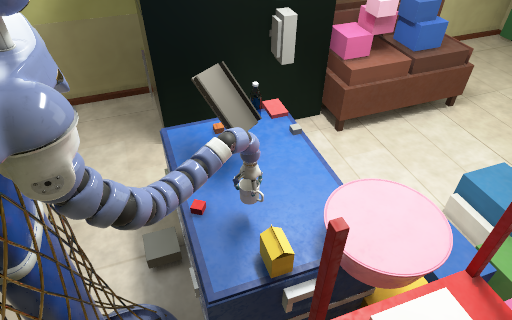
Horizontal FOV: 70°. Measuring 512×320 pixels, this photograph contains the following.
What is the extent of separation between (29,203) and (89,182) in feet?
1.438

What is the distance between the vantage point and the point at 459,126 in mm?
3608

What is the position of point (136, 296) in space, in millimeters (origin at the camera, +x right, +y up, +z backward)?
(-734, -838, -2240)

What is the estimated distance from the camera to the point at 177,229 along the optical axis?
103.55 inches

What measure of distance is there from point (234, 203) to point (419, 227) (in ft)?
2.789

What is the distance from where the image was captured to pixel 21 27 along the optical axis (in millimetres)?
884

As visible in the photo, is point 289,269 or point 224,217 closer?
point 289,269

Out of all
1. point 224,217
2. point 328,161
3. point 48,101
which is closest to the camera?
point 48,101

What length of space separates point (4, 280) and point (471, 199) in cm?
269.8

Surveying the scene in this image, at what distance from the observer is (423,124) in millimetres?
3632

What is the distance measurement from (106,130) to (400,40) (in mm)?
2965

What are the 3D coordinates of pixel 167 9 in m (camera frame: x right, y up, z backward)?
(-0.633, 1.076, -2.608)

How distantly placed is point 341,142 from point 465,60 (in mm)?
1507

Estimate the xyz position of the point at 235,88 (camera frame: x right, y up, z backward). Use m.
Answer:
(-0.109, 0.380, -1.936)

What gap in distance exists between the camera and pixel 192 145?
2.180m

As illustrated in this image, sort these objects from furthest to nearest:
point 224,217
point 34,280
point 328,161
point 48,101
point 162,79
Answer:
1. point 328,161
2. point 162,79
3. point 224,217
4. point 34,280
5. point 48,101

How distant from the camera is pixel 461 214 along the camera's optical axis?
259.6cm

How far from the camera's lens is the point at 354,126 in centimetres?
360.1

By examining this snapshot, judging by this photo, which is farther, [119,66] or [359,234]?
[119,66]

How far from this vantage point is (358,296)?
1.876 m

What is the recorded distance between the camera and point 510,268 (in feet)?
7.050

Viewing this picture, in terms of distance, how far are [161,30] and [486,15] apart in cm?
475.0

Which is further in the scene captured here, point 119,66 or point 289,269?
point 119,66
